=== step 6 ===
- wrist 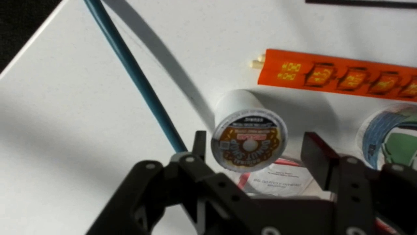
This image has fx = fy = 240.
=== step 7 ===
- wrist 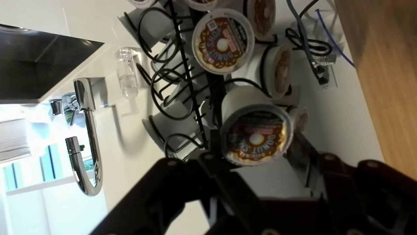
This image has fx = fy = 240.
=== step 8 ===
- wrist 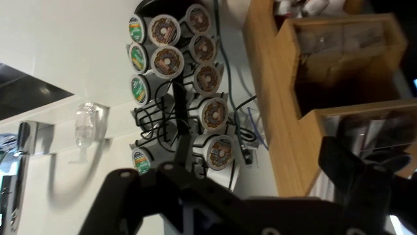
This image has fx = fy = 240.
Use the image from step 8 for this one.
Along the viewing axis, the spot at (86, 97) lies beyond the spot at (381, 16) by 379 mm.
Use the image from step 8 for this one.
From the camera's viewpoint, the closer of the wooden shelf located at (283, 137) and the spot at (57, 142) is the wooden shelf located at (283, 137).
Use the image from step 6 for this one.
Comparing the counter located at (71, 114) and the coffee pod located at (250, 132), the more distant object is the counter.
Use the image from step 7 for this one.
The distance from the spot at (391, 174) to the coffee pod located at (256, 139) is 68 mm.
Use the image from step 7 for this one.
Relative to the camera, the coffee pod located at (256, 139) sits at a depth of 148 mm.
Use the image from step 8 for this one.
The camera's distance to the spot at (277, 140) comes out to 410 mm.
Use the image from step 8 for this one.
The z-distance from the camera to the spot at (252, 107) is 1017 mm.
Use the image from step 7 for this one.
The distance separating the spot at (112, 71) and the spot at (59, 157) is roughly 1128 mm.
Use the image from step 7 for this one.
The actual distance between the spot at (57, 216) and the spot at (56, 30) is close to 1442 mm.
